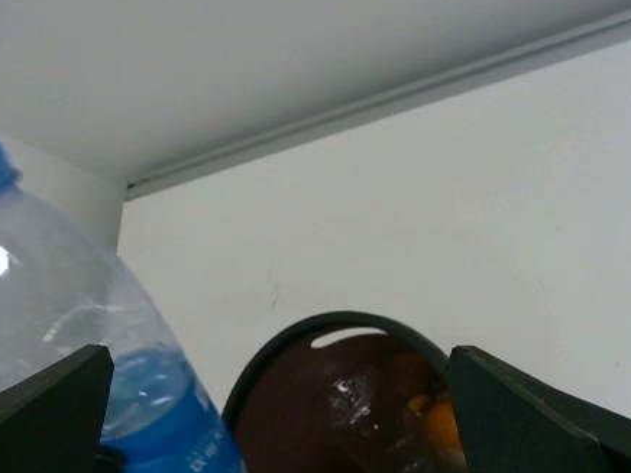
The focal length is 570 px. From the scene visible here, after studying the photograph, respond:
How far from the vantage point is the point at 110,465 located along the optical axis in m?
0.20

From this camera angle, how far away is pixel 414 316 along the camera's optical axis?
59.9cm

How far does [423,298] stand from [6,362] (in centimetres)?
46.7

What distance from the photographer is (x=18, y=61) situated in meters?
0.74

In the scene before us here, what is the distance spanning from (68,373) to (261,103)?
2.316ft

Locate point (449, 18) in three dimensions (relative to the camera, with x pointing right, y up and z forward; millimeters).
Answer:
(141, 231, 624)

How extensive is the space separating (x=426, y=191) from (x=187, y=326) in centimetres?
38.2

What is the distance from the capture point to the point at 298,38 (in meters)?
0.67

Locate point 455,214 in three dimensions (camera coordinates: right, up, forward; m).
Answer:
(0.146, 0.022, 0.609)

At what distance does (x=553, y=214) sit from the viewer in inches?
21.70

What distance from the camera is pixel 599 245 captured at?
1.700 ft

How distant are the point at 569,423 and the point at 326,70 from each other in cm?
67.1

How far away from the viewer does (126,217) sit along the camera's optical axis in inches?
37.83

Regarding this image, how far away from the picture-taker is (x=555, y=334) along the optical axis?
51.5 centimetres

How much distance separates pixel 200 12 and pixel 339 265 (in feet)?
1.06

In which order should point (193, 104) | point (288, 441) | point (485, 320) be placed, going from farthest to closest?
point (193, 104) → point (485, 320) → point (288, 441)

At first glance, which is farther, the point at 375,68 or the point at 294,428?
the point at 375,68

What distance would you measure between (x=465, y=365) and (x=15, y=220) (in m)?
0.15

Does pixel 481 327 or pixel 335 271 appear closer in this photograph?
pixel 481 327

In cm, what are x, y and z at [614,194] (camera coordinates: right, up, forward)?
(26.8, 3.7, 52.5)

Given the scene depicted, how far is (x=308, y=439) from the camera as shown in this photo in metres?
0.43

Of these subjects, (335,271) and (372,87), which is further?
(372,87)

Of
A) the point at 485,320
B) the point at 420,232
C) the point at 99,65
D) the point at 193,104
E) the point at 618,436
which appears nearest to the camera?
the point at 618,436
